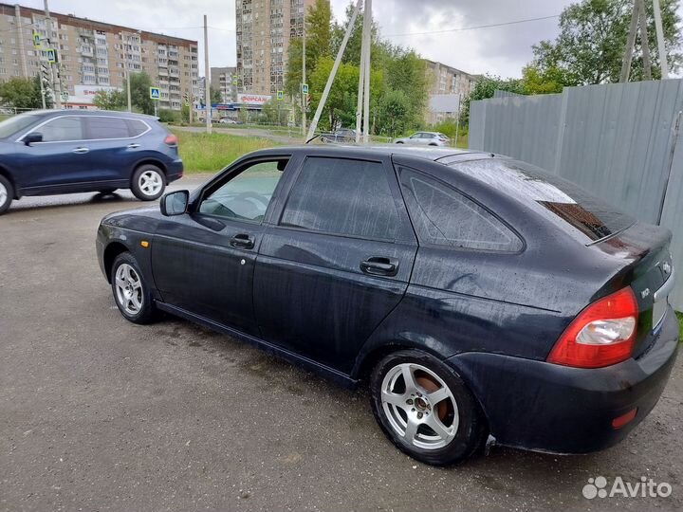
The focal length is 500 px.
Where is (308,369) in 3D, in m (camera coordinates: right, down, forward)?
(-0.20, 0.69, 3.04)

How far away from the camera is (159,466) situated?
2.52m

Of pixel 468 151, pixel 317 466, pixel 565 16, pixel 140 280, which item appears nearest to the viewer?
pixel 317 466

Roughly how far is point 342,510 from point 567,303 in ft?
4.38

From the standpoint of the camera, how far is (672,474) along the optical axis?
2525 millimetres

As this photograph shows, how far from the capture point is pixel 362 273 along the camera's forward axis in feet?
8.59

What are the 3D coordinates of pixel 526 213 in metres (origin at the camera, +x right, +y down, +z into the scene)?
(0.85, -0.19, 2.30)

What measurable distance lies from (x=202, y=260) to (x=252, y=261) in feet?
1.79

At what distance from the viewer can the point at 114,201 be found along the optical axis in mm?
10688

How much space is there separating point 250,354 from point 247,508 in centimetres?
164

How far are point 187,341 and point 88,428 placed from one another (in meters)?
1.25

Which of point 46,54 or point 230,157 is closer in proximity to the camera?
point 230,157

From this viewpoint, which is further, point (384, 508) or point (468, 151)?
point (468, 151)

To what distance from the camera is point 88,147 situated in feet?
30.8

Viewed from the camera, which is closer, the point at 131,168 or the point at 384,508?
the point at 384,508

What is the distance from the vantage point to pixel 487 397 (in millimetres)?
2246

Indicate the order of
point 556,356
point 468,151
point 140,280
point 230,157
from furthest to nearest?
point 230,157, point 140,280, point 468,151, point 556,356

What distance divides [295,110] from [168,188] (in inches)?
2329

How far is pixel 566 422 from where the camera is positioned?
82.9 inches

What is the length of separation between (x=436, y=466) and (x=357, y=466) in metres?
0.40

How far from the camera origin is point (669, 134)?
4594 millimetres

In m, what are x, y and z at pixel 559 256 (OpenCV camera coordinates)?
(0.93, 0.00, 2.14)

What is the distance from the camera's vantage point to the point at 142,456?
2.60 metres
